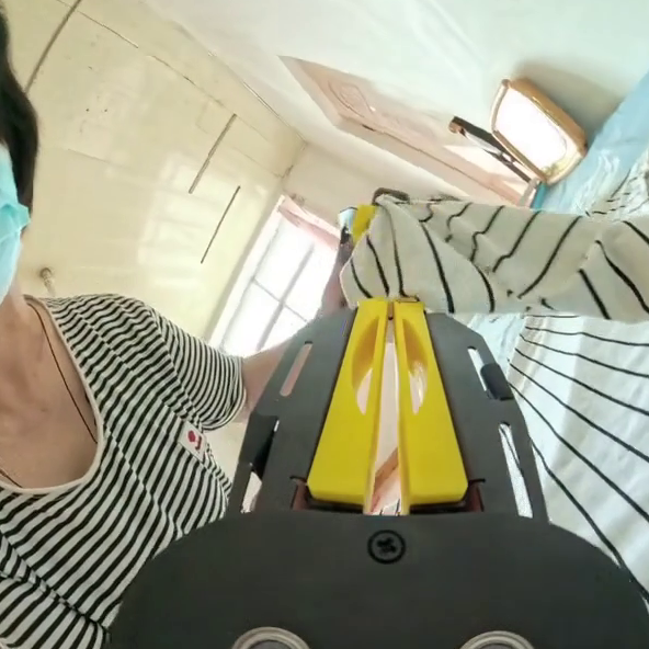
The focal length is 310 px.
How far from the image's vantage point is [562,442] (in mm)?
237

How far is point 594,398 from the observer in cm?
22.4

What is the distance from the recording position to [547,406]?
1.011 ft

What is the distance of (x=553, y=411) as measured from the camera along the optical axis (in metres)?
0.288
